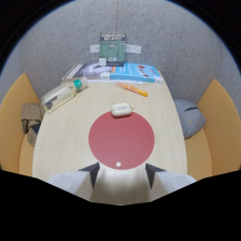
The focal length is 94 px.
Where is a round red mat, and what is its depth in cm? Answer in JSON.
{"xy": [122, 140], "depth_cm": 23.5}
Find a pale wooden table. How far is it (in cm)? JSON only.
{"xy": [59, 145], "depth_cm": 21.5}
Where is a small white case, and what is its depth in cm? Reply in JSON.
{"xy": [120, 110], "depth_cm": 26.0}
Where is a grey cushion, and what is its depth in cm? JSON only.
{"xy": [189, 116], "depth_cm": 46.0}
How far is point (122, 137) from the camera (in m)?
0.24
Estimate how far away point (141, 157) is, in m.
0.21
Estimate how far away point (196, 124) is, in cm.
46.2
